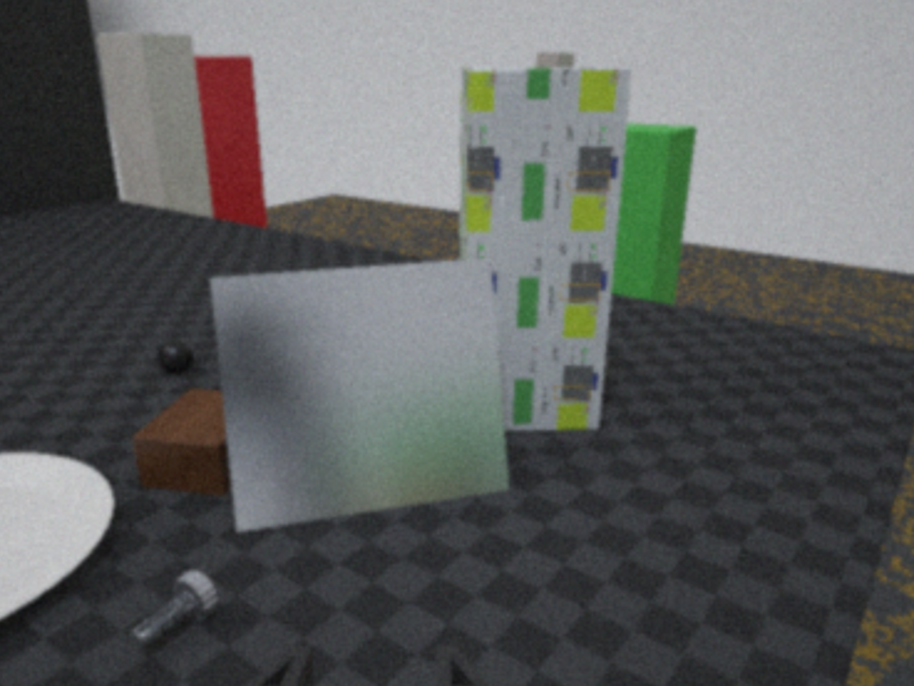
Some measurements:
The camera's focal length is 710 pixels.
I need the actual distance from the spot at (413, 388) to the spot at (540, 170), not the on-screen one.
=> 13.5 centimeters
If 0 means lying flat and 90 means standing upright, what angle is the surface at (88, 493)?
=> 25°
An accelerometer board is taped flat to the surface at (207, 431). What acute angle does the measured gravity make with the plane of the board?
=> 89°
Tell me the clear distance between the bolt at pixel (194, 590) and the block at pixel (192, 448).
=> 7.8 centimeters
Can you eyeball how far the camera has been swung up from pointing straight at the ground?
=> 69°
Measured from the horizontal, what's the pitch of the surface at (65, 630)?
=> 0°
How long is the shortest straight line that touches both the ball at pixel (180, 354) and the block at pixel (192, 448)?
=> 8.9 centimeters
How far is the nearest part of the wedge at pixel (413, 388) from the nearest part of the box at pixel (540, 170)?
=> 2.6 centimeters
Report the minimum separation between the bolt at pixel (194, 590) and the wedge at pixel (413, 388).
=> 4.9 centimeters
